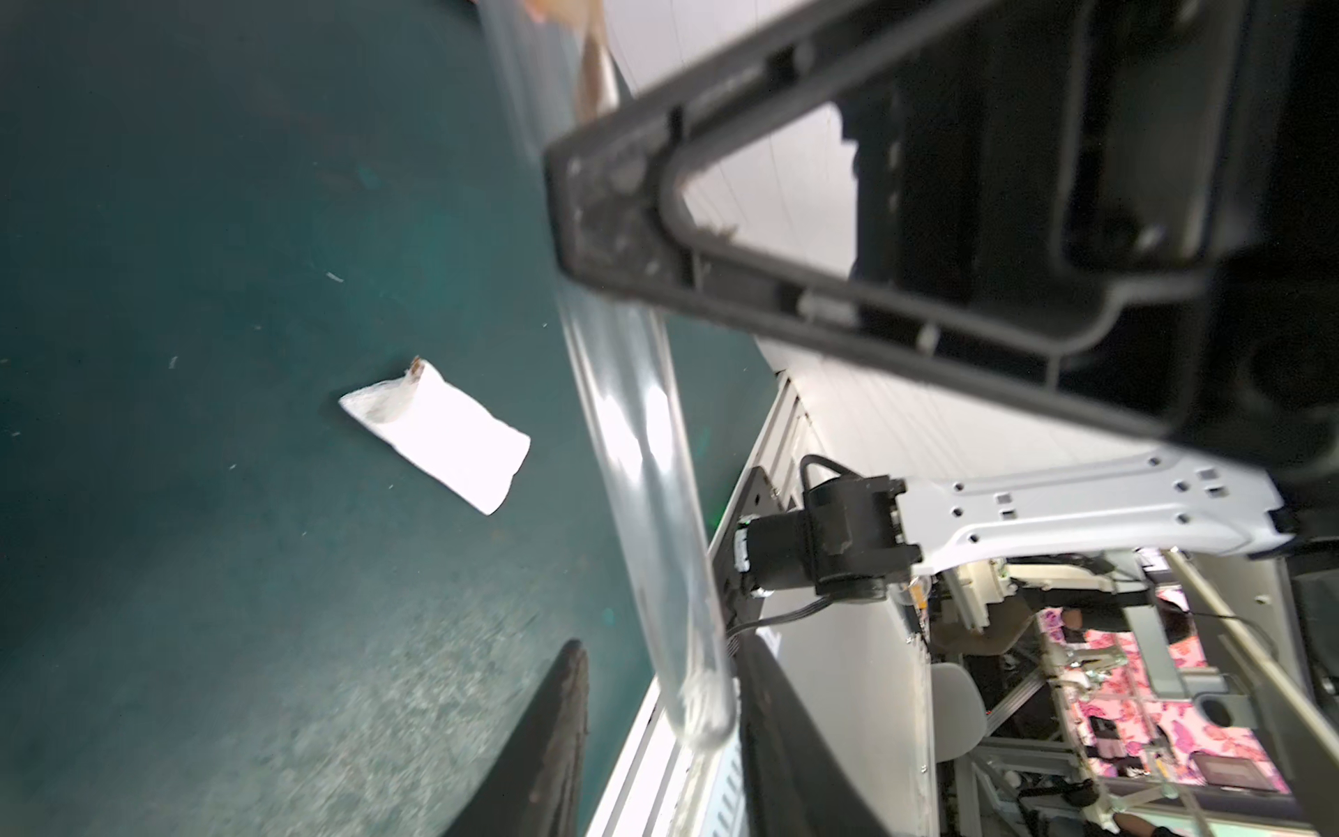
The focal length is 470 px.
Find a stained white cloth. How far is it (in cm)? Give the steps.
Location: (415, 411)
Endpoints: (380, 383), (511, 480)
Size in the image = sqrt((511 - 380)^2 + (480 - 383)^2) = 163 px
Real size ≈ 8.1 cm
Distance from the camera = focal length * real size / size in the image = 470 * 8.1 / 163 = 23.4 cm
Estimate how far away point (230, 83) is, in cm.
21.6
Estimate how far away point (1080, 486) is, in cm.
31.7
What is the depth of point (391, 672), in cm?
20.0
